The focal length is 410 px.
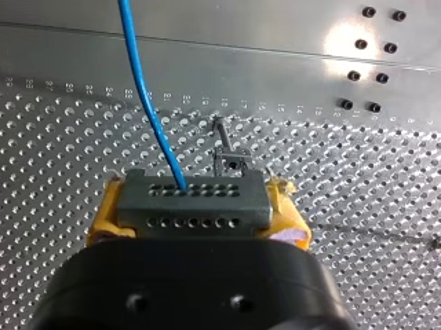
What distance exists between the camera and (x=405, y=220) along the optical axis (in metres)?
0.506

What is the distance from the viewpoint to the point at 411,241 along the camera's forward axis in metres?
0.518

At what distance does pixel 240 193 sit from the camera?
119 mm

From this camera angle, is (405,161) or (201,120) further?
(405,161)

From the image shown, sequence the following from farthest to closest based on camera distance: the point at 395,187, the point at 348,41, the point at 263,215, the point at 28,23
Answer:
the point at 395,187 > the point at 348,41 > the point at 28,23 > the point at 263,215

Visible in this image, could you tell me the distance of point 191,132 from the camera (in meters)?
0.444

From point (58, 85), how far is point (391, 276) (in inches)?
17.99

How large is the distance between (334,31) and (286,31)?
47mm

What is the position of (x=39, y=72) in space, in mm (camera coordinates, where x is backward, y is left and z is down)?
(-406, 182, -94)

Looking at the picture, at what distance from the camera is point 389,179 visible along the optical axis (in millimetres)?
483

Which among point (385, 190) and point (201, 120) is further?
point (385, 190)

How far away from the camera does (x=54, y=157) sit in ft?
1.448

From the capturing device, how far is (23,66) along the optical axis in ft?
1.323

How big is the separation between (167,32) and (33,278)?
1.108 ft

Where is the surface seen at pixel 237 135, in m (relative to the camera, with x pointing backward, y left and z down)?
(-0.449, -0.019, -0.032)

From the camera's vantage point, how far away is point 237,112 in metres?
0.439

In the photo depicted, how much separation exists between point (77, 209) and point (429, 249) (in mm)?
427

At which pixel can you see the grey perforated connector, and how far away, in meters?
(192, 199), 0.115 meters
